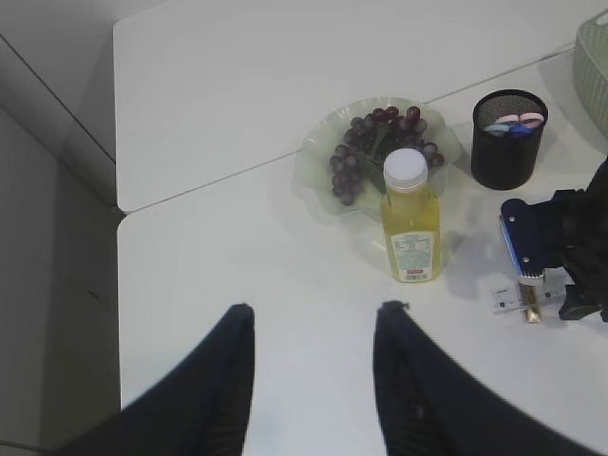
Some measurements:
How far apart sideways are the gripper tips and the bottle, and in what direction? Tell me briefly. 0.098 m right to line up with the bottle.
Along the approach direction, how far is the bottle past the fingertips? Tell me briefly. About 0.325 m, forward only.
